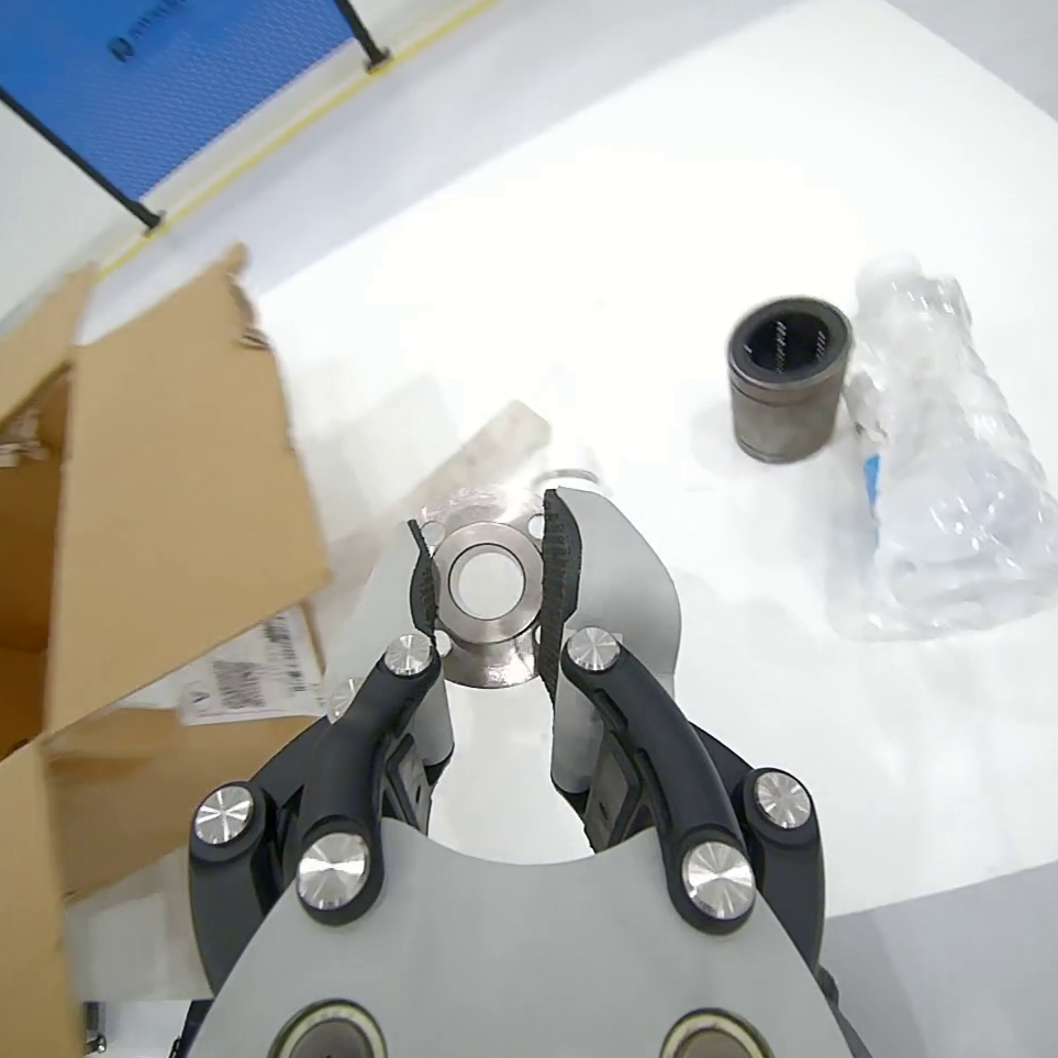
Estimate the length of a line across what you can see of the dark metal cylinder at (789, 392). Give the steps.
Actual span: about 7.8 cm
Edges: (789, 299), (789, 461)
Span in the image = 461 - 299 = 162 px
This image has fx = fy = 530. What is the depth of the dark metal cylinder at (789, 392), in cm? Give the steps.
Depth = focal length * actual span / span in the image = 530 * 7.8 / 162 = 25.5 cm
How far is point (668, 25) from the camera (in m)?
1.527
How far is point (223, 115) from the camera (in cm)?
228.5
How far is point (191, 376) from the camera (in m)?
0.248
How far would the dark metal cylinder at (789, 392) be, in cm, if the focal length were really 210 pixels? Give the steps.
Depth = focal length * actual span / span in the image = 210 * 7.8 / 162 = 10.1 cm
